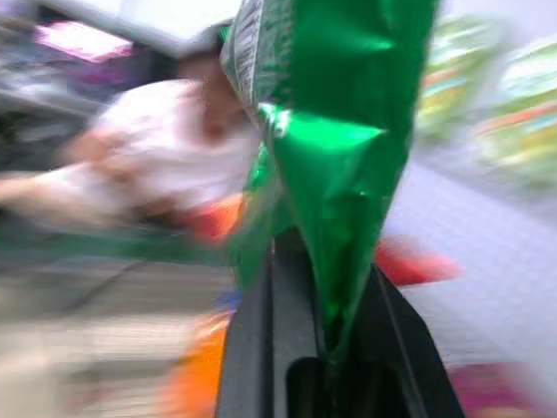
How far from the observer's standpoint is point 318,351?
0.062 metres

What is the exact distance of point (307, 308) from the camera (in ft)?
0.218

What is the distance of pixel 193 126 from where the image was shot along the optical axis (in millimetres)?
917

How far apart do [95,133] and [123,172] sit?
0.366ft

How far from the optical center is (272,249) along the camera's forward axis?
0.076 m

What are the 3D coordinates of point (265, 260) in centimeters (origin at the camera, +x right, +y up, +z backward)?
(-0.3, -1.0, -7.5)

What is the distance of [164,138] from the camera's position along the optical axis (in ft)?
2.986

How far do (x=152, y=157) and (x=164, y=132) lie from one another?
6.5 cm

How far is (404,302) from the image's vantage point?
0.072 metres

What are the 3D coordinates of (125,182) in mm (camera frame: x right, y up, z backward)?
(-349, 62, -893)

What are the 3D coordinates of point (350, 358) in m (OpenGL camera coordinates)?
(0.012, -0.025, -0.065)

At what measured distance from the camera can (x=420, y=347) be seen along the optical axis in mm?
65

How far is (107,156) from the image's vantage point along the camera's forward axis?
2.891 ft

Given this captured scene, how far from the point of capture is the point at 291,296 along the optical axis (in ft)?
0.222
